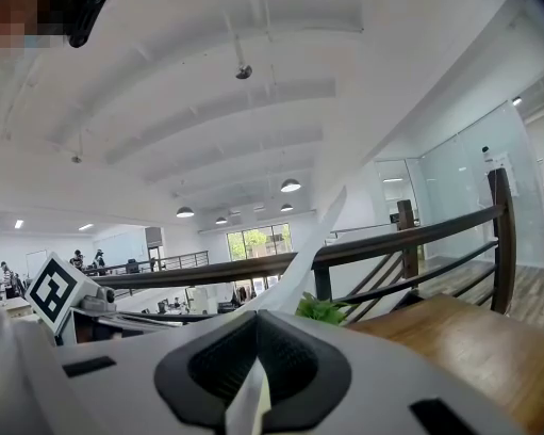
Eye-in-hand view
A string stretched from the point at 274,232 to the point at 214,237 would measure 235 centimeters.
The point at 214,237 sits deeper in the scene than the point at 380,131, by 402 centimeters.
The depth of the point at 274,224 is 603 centimeters.
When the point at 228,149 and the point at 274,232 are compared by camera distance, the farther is the point at 274,232.
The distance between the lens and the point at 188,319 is 58 centimeters.
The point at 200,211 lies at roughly 613 centimeters from the camera.
